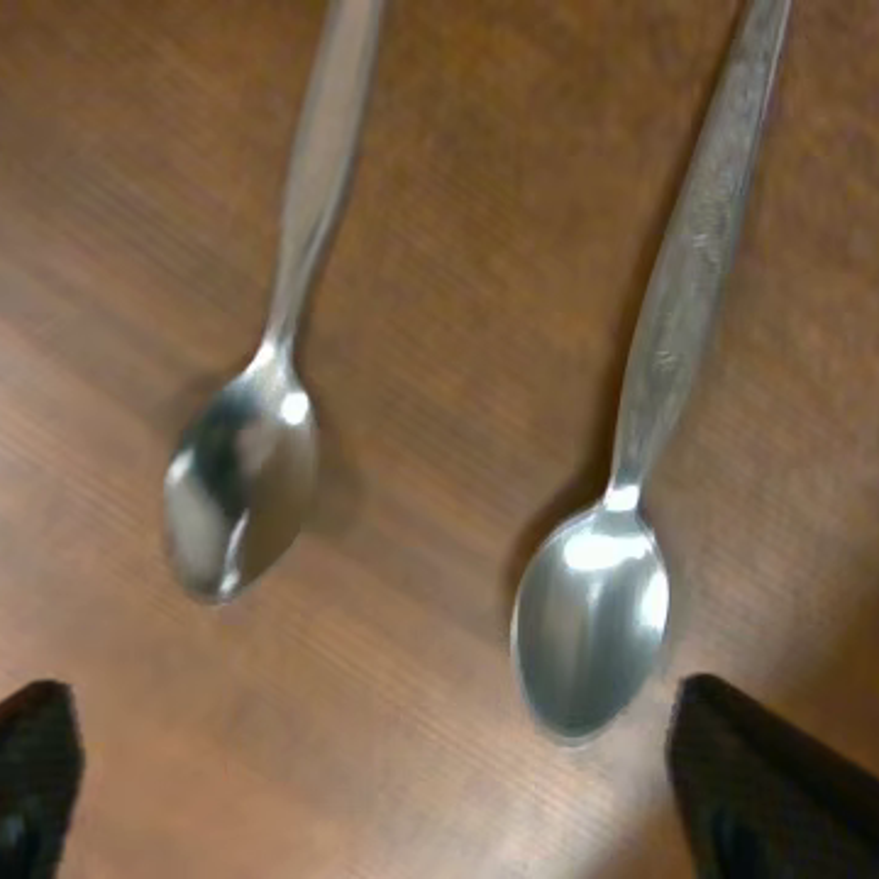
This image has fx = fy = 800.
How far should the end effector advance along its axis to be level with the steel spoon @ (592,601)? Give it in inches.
About 1.9 inches.
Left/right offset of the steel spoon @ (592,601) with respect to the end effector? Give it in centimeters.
Should be 4.0 centimeters to the right.
